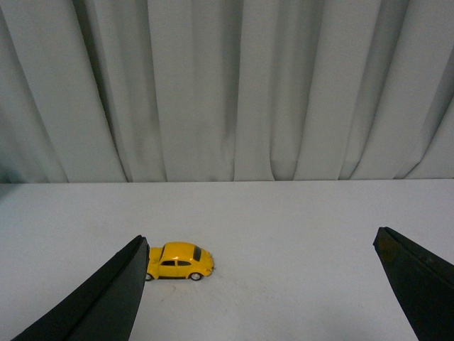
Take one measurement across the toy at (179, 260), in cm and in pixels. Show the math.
Real size ~ 4.6 cm
Opposite edges: (179, 241), (179, 278)
Apparent size = 278 - 241 = 37 px
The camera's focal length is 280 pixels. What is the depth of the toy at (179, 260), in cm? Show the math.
Depth = focal length * real size / apparent size = 280 * 4.6 / 37 = 34.8 cm
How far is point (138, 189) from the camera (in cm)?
59.3
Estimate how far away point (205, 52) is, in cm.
41.1
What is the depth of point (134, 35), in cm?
40.8
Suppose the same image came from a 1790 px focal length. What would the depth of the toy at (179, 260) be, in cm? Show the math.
Depth = focal length * real size / apparent size = 1790 * 4.6 / 37 = 222.5 cm
